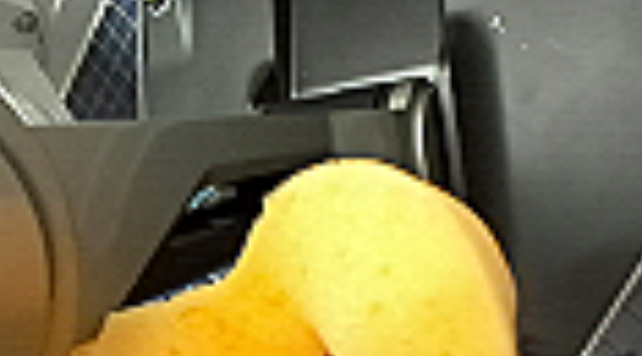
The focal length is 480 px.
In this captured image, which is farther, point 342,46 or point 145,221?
point 342,46

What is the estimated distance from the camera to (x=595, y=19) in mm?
380

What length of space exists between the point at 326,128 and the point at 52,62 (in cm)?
101.1

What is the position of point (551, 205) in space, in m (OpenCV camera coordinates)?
(0.186, 0.022, 0.397)

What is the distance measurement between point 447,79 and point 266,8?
0.808 ft

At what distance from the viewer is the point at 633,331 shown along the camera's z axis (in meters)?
0.689

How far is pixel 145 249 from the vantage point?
0.177 m

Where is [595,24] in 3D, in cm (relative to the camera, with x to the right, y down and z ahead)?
(21.6, -12.1, 38.0)

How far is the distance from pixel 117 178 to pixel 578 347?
37.8 cm

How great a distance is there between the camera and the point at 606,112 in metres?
0.378

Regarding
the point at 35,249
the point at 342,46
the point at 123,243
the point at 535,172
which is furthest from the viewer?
the point at 342,46

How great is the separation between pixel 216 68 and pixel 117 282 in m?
0.450

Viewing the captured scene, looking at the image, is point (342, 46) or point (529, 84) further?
point (342, 46)

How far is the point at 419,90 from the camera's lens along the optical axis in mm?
386

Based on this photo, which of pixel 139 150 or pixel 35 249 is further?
pixel 139 150

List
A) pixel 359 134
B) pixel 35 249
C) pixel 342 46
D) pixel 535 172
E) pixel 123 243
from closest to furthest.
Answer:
pixel 35 249 → pixel 123 243 → pixel 359 134 → pixel 535 172 → pixel 342 46

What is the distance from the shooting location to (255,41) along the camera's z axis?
54.7cm

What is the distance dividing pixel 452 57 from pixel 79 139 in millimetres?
351

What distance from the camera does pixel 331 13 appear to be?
1.737 ft

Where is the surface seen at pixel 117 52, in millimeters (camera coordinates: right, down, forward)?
(-458, -285, 1050)

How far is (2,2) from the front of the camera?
0.885m

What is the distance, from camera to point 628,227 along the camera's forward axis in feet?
1.225

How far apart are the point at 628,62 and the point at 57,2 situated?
104.0 cm
